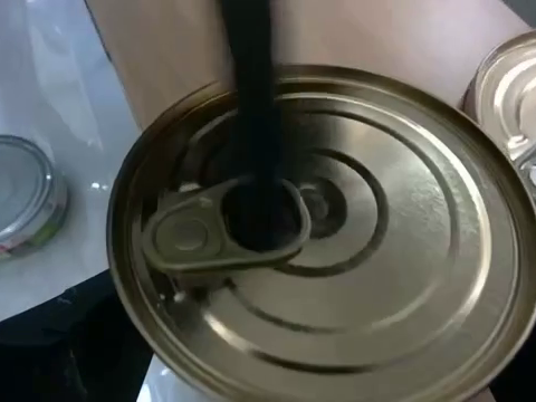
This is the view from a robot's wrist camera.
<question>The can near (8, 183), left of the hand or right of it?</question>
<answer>Left, judging by the image.</answer>
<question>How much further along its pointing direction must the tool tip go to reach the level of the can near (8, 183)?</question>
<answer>Looks like 139 mm.</answer>
